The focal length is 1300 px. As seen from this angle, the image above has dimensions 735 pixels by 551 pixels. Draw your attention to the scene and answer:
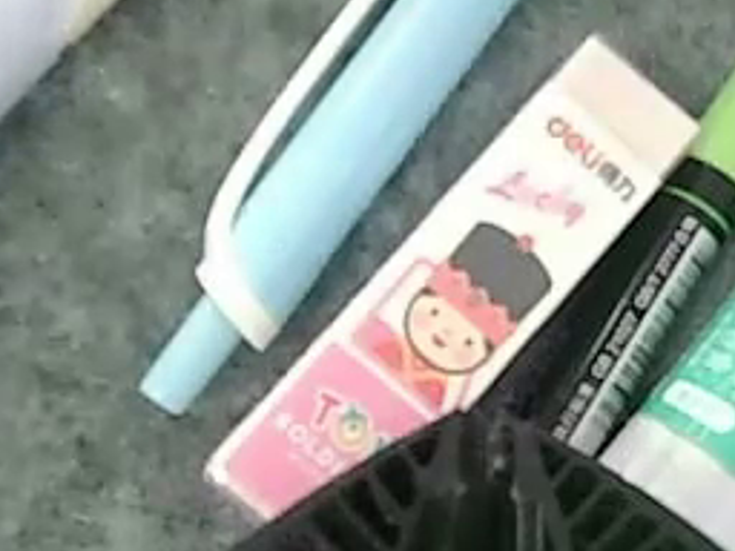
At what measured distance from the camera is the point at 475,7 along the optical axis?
138mm

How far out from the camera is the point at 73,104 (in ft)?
0.475

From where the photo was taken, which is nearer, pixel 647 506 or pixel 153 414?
pixel 647 506

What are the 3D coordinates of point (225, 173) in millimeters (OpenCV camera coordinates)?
(-15, -11, 144)

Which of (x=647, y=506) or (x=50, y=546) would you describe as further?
(x=50, y=546)

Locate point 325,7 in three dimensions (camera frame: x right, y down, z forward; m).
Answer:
(-0.005, -0.030, 0.147)

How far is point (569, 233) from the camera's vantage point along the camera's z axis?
0.127m

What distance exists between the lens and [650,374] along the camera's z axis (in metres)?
0.140

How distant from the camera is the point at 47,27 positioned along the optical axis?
0.141 m

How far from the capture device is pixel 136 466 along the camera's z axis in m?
0.140

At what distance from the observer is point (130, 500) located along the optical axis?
0.459 feet

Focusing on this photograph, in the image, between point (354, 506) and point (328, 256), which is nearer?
point (354, 506)

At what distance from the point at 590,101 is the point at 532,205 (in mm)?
12

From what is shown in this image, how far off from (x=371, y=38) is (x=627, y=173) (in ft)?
0.103

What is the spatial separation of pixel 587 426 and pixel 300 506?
0.037 m

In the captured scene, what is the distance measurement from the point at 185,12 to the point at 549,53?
0.133ft

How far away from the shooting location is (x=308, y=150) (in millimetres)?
135

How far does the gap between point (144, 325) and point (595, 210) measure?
4.9cm

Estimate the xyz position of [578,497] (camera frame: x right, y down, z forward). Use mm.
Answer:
(19, 20, 115)

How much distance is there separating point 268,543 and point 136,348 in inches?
1.58

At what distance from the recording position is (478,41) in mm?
140
